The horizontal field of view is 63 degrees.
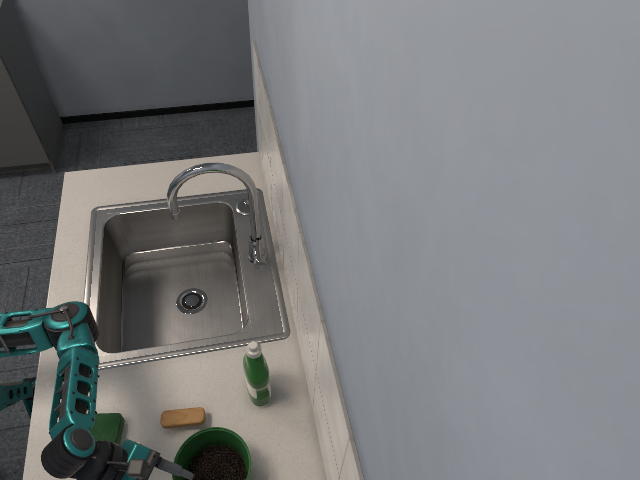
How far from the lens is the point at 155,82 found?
10.216ft

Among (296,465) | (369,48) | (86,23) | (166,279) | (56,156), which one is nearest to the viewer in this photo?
(369,48)

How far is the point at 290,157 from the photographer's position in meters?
1.039

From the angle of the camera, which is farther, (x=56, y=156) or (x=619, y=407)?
(x=56, y=156)

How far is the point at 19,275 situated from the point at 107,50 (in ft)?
4.332

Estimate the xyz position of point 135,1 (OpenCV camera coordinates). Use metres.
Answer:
(-0.968, -1.251, 2.735)

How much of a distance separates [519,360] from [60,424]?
0.799m

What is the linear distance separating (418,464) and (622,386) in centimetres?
30.7

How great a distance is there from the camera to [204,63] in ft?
10.125

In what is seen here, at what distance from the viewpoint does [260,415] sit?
1.176 metres

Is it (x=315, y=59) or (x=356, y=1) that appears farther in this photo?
(x=315, y=59)

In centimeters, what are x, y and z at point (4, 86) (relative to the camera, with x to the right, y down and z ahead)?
(-149.4, -72.7, 246.8)

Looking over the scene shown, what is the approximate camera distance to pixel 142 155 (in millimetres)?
3038

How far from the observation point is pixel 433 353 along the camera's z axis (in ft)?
1.280

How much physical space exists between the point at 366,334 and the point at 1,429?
2.015 meters

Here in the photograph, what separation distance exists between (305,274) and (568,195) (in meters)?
0.794

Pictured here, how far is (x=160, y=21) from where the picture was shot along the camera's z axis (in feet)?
9.325

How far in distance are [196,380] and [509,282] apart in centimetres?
107.6

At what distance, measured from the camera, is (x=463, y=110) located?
29.1 centimetres

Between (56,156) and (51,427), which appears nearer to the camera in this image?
(51,427)

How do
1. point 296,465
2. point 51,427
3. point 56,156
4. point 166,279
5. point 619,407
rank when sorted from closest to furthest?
point 619,407, point 51,427, point 296,465, point 166,279, point 56,156

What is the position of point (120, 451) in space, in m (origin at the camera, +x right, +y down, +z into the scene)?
(-0.323, 0.342, 0.843)

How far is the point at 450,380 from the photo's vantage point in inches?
14.34
